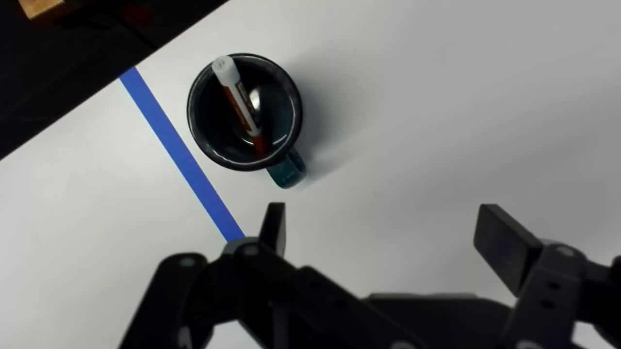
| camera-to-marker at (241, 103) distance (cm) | 32.2 |
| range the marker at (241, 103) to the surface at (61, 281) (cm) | 36.5 |
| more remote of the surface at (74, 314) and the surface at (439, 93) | surface at (74, 314) |
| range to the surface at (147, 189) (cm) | 43.4 |
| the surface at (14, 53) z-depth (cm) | 118.7 |
